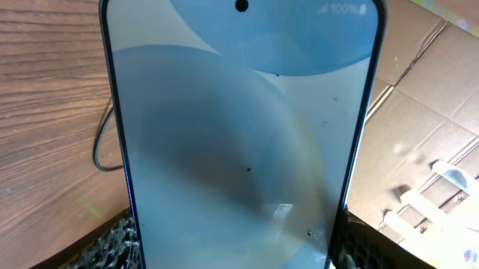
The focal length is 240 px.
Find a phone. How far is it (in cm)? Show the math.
Position in the image: (242, 74)
Endpoints: (119, 134), (360, 134)
Size in the image = 360 - 119 = 241 px
Real size ≈ 7.4 cm
Depth = focal length · real size / size in the image = 240 · 7.4 / 241 = 7.4 cm
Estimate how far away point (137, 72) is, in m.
0.07
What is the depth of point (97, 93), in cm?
26.5
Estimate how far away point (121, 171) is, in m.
0.43
